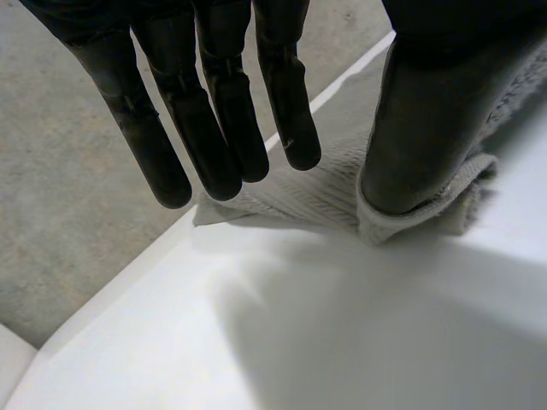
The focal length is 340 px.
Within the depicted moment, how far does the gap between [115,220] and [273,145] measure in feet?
0.92

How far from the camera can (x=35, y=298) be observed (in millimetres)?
503

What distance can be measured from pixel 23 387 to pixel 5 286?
6.48 inches

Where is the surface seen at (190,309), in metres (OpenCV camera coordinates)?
(-0.080, 0.097, 0.320)

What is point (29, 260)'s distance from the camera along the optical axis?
19.48 inches

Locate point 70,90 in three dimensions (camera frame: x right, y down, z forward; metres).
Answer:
(-0.301, -0.173, 0.491)

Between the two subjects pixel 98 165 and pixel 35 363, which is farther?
pixel 98 165

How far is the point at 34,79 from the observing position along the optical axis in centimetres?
47.4

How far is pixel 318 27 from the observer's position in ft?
2.04

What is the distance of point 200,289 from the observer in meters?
0.34

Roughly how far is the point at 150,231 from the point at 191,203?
8.1cm

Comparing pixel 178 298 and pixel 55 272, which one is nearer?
pixel 178 298

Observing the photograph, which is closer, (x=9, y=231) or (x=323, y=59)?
(x=9, y=231)

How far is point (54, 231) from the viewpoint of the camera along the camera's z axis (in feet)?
1.65

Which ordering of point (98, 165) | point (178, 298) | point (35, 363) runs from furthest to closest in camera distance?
point (98, 165)
point (35, 363)
point (178, 298)

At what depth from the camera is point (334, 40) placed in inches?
25.07

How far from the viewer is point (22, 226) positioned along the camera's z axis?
487 mm

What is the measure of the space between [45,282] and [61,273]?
24mm

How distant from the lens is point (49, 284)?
1.665 ft

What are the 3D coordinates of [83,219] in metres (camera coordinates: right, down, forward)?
(-0.295, 0.019, 0.515)

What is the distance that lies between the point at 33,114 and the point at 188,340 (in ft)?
1.37

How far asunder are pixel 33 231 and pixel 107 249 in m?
0.10

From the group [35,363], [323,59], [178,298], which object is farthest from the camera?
[323,59]
